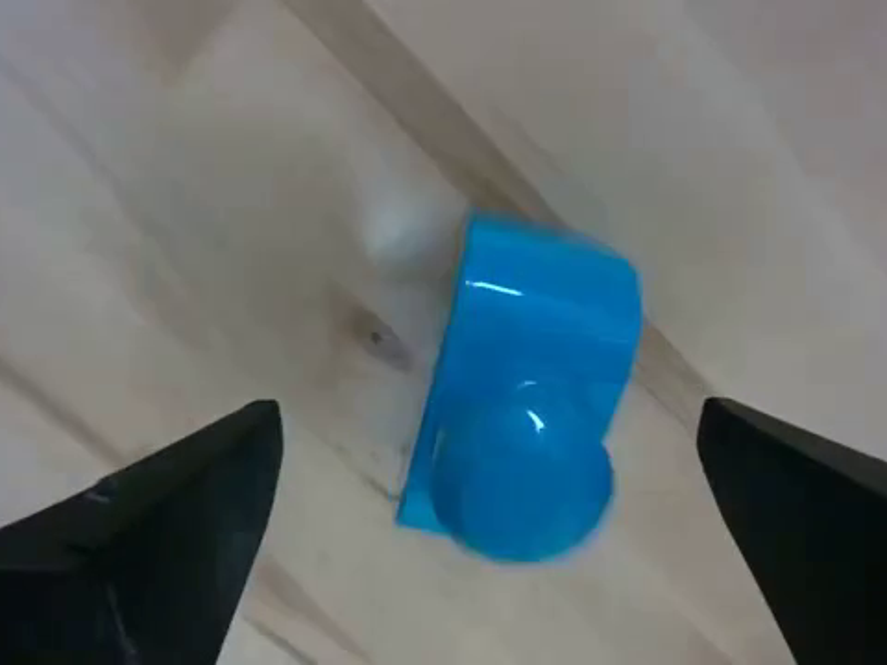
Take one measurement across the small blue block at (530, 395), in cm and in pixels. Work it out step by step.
Actual size ≈ 3.1 cm
Edge pixels: (435, 373), (611, 415)
Apparent size = √((611 - 435)² + (415 - 373)²) = 181 px
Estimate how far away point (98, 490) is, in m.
0.07
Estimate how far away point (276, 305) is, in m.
0.14
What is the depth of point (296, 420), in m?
0.15
